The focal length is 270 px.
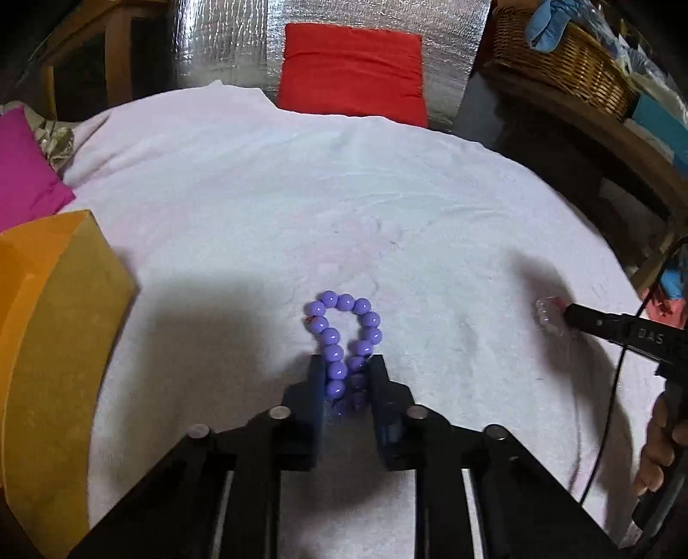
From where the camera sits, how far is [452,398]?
118 mm

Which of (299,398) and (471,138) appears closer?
(299,398)

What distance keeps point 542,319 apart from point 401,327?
124 millimetres

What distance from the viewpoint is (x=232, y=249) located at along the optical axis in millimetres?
165

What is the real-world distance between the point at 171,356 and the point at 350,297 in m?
0.10

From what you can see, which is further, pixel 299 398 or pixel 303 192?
pixel 303 192

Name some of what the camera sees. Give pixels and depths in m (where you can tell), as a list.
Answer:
- pink cushion (26, 172)
- white towel (301, 207): 0.200 m
- clear bracelet (545, 316)
- purple bead bracelet (344, 331)
- red cushion (351, 73): 0.496 m
- orange box (56, 344)

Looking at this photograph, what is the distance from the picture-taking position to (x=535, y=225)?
10.32 inches

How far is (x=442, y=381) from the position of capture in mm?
124

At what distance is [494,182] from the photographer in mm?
322

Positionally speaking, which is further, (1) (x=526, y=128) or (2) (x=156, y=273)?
(1) (x=526, y=128)

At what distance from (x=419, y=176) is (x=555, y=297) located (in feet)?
0.64

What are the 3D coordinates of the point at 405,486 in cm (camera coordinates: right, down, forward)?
(2.7, 8.3, 9.0)

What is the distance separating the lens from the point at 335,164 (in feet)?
0.86

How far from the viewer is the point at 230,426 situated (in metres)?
0.10

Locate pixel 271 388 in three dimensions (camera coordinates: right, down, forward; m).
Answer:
(-0.033, 0.044, 0.114)

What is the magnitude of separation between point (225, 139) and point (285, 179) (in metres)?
0.19

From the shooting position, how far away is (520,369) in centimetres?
13.2
